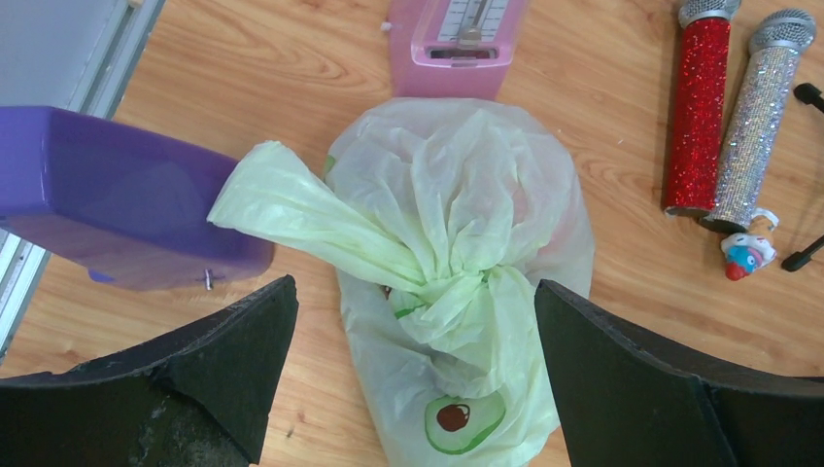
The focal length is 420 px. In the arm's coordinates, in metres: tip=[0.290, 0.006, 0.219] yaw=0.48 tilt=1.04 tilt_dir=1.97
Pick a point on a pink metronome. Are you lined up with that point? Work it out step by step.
Pink metronome: at (453, 38)
Spot straight below the gripper: (388, 291)
Offset right in the image ≈ 0.044 m
Offset up in the image ≈ 0.181 m
Image right, in the arm's axes = (cos(yaw), sin(yaw)) = (cos(0.48), sin(0.48)) = (0.887, 0.462)
Image up, in the arm's axes = (-sin(yaw), cos(yaw)) = (-0.462, 0.887)
Move = offset right × image right + offset up × image up = 0.044 × (0.887, 0.462) + 0.181 × (-0.462, 0.887) = (-0.045, 0.181) m
Target = tip + move = (0.290, 0.006) + (-0.045, 0.181) = (0.245, 0.187) m
Length of the move = √((-0.045)² + 0.181²) = 0.187 m
Lined up (within 0.02 m)? 0.187 ≥ 0.02, so no
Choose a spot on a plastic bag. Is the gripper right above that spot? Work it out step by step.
Plastic bag: at (444, 219)
Spot straight below the gripper: (388, 291)
Offset right in the image ≈ 0.032 m
Offset up in the image ≈ 0.043 m
Image right, in the arm's axes = (cos(yaw), sin(yaw)) = (cos(0.48), sin(0.48)) = (0.887, 0.462)
Image up, in the arm's axes = (-sin(yaw), cos(yaw)) = (-0.462, 0.887)
Move = offset right × image right + offset up × image up = 0.032 × (0.887, 0.462) + 0.043 × (-0.462, 0.887) = (0.009, 0.053) m
Target = tip + move = (0.290, 0.006) + (0.009, 0.053) = (0.299, 0.059) m
Length of the move = √(0.009² + 0.053²) = 0.054 m
Lined up (within 0.02 m)? 0.054 ≥ 0.02, so no
